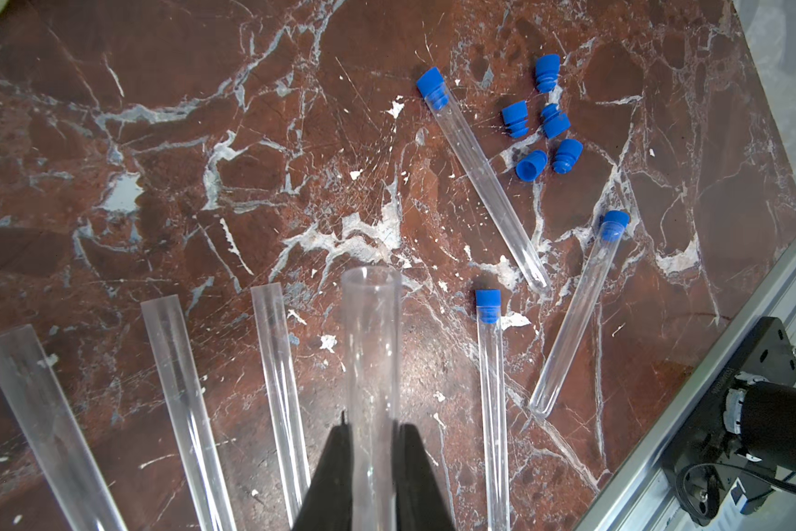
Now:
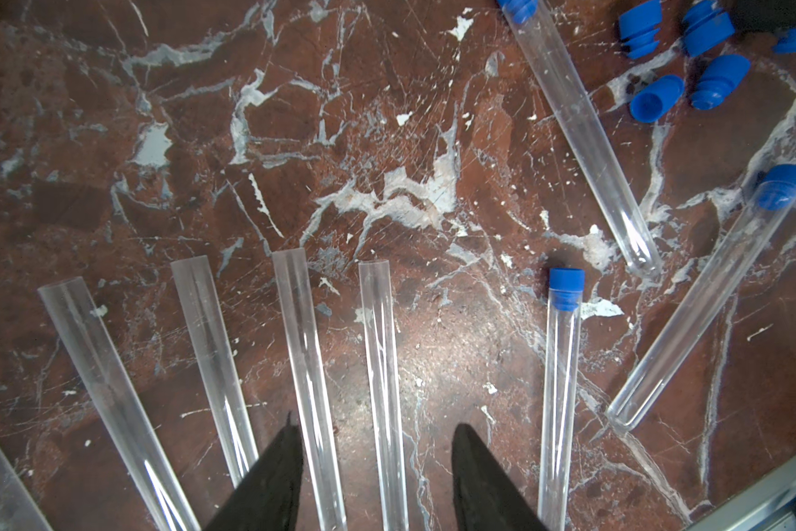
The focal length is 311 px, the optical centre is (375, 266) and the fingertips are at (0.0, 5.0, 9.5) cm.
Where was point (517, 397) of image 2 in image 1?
[461, 401]
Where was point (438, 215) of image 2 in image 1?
[387, 251]
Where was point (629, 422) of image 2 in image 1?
[545, 411]
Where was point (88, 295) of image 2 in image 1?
[37, 344]
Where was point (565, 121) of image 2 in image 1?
[475, 179]
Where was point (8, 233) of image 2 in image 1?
out of view
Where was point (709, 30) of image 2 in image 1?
[557, 122]
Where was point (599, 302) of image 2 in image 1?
[513, 315]
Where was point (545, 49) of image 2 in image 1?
[456, 128]
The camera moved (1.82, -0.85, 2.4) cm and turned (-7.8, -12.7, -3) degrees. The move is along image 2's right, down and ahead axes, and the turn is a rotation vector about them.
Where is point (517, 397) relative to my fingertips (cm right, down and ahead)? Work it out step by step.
Same point in image 1: (461, 401)
Lens distortion: small
Without the rotation = (461, 401) rotated by (7.8, 12.7, 3) degrees = (528, 369)
Shift in y = 369 - 397 = -28 px
Pixels from centre = 369 - 266 = 103 px
Depth = (focal length × move down - pixels from centre × move ahead) / shift = (311 × (-0.85) - 103 × 2.4) / (-28) = (-264.35 - 247.2) / (-28) = -511.55 / (-28) = 18.3 cm
Right of the camera ≈ 8.3 cm
Down from the camera ≈ 7.2 cm
Offset = (right, down, depth) - fingertips = (8.3, 7.2, 18.3) - (0.0, 5.0, 9.5) = (8.3, 2.2, 8.8) cm
Between the fingers? no
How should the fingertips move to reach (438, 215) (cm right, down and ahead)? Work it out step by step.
Same point in image 1: (387, 251)
Lens distortion: small
Without the rotation = (387, 251) rotated by (7.8, 12.7, 3) degrees = (461, 209)
Shift in x = 461 - 438 = 23 px
Pixels from centre = 461 - 375 = 86 px
Depth = (focal length × move right - pixels from centre × move ahead) / shift = (311 × 1.82 - 86 × 2.4) / 23 = (566.02 - 206.4) / 23 = 359.62 / 23 = 15.6 cm
Right of the camera ≈ 3.2 cm
Down from the camera ≈ -2.4 cm
Offset = (right, down, depth) - fingertips = (3.2, -2.4, 15.6) - (0.0, 5.0, 9.5) = (3.2, -7.4, 6.1) cm
Between the fingers? no
